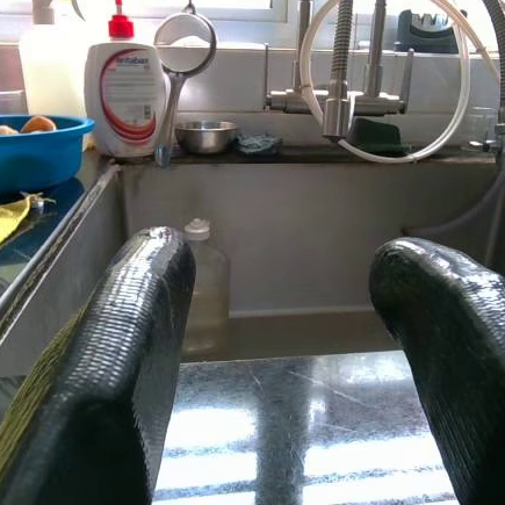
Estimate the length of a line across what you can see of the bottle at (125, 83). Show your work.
Actual span ≈ 16.6 cm
Edge pixels: (125, 15), (125, 157)
Span in pixels = 157 − 15 = 142 px
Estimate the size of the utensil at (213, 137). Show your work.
Actual span ≈ 7.4 cm
Edge pixels: (177, 137), (235, 137)
Span in pixels = 235 − 177 = 58 px
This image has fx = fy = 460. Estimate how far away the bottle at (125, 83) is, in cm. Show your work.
Depth = focal length × actual span / span in pixels = 460 × 16.6 / 142 = 53.8 cm
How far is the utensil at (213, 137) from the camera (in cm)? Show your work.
Depth = focal length × actual span / span in pixels = 460 × 7.4 / 58 = 58.7 cm
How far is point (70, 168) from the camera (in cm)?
44.8
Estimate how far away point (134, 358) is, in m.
0.059
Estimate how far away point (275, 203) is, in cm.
63.1
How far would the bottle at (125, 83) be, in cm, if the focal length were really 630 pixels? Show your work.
Depth = focal length × actual span / span in pixels = 630 × 16.6 / 142 = 73.6 cm
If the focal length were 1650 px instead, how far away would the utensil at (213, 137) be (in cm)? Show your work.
Depth = focal length × actual span / span in pixels = 1650 × 7.4 / 58 = 210.5 cm
